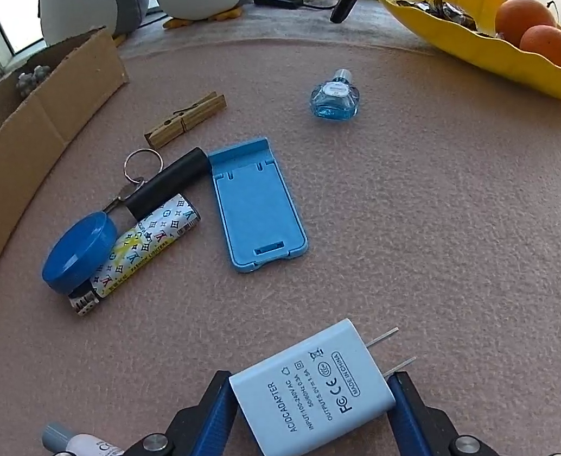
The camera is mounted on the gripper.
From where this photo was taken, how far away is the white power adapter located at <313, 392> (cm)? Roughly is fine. Approximately 10 centimetres
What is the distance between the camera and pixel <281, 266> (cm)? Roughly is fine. Approximately 15 centimetres
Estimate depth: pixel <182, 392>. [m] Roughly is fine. Approximately 0.12 metres
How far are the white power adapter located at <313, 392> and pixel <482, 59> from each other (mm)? Approximately 270 millimetres
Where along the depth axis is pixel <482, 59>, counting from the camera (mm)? Approximately 212 millimetres
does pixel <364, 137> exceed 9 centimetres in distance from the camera Yes
